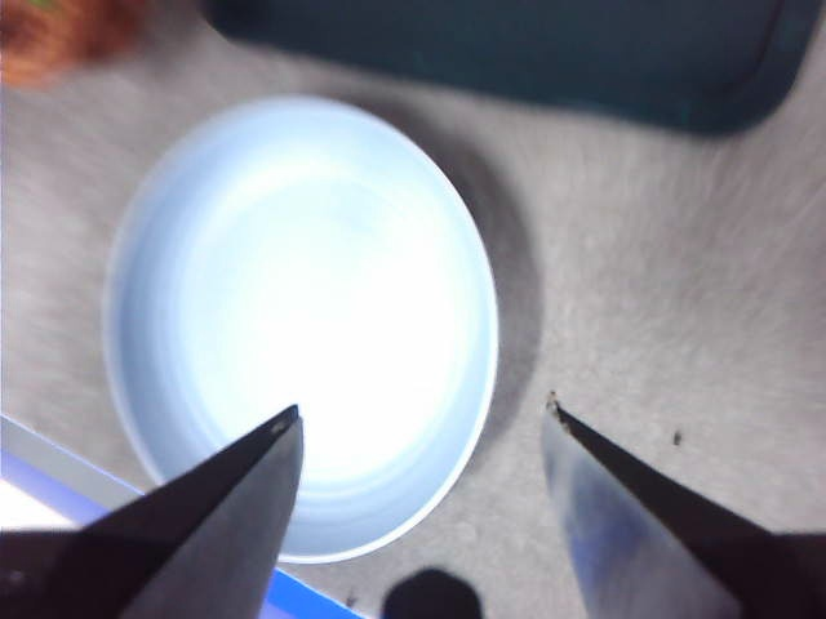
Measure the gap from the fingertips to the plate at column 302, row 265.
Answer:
16.2 cm
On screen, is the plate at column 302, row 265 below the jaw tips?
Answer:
no
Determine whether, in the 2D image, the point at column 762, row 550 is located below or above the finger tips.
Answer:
below
